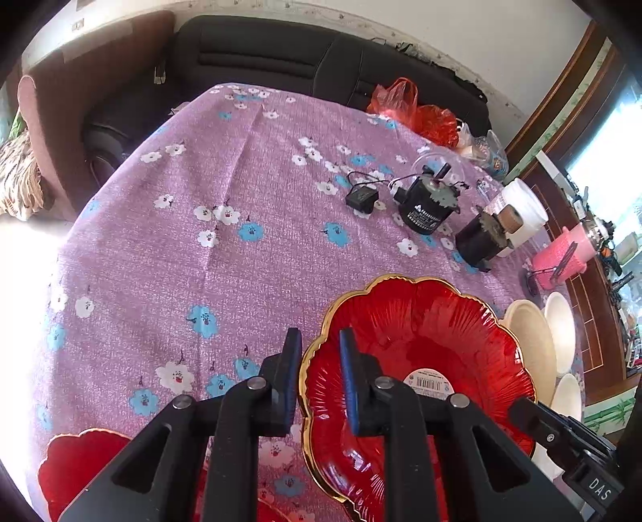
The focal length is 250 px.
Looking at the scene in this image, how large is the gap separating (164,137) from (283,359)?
323mm

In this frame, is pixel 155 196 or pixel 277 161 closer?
pixel 155 196

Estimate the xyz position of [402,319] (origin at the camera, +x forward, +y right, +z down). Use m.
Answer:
(0.151, 0.052, 0.031)

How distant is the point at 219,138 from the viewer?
0.271 m

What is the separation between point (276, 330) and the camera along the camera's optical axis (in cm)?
18.3

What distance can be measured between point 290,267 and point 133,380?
0.160 m

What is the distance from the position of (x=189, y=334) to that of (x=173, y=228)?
0.325 feet

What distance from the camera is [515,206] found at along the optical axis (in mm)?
260

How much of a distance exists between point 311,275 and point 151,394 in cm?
16.3

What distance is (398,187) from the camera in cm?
28.8

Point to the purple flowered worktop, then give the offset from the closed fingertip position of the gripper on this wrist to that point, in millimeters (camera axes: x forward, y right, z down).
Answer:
(201, 241), offset (67, -104, -60)

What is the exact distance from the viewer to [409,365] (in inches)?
5.70

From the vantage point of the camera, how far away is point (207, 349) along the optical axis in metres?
0.160

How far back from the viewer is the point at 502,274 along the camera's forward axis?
306mm

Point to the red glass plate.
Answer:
(421, 362)

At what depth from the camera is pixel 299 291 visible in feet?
0.671

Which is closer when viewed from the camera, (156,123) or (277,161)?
(277,161)

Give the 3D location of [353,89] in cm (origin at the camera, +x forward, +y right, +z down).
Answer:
(93.9, 15.5, -86.2)

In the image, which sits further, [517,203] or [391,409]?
[517,203]

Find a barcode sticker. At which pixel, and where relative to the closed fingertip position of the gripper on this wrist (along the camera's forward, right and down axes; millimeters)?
(429,383), offset (10, 73, 40)

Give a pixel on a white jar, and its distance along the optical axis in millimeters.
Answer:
(522,208), 251 millimeters
